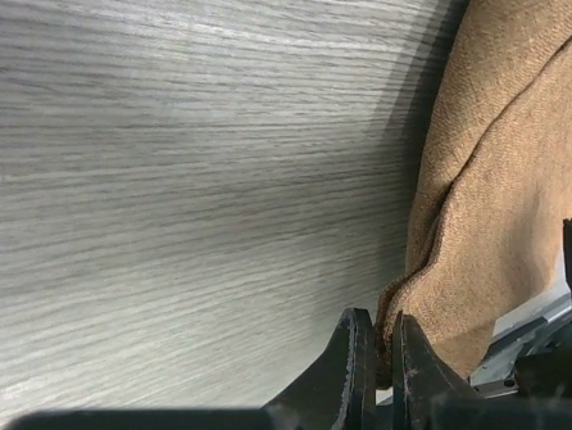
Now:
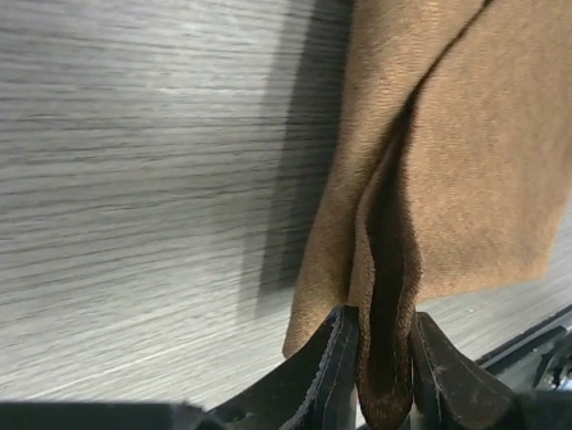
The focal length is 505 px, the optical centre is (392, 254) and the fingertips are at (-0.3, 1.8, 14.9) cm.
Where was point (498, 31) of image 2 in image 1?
[557, 79]
